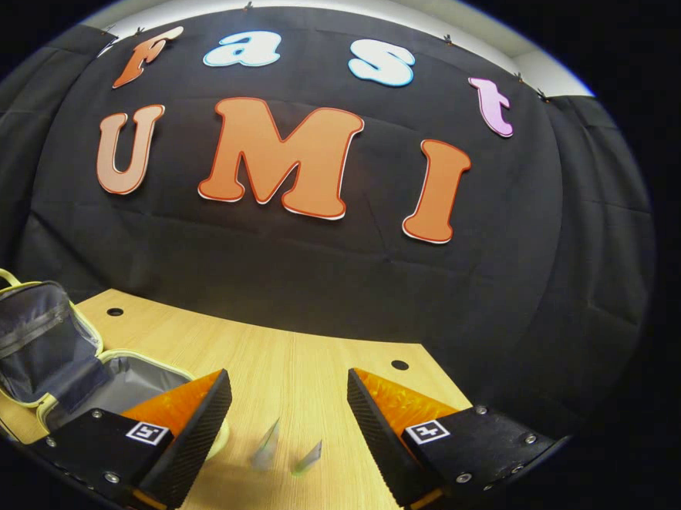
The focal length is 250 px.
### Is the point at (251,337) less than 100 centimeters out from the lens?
yes

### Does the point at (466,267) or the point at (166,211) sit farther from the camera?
the point at (466,267)

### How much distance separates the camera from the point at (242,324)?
63.7 centimeters

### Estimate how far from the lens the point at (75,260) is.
47.0 centimeters

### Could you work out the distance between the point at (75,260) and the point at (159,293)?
39.0 centimeters

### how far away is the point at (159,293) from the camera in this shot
57.3 centimeters

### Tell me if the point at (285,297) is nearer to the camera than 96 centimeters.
yes

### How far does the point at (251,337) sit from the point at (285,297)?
15.5 centimeters

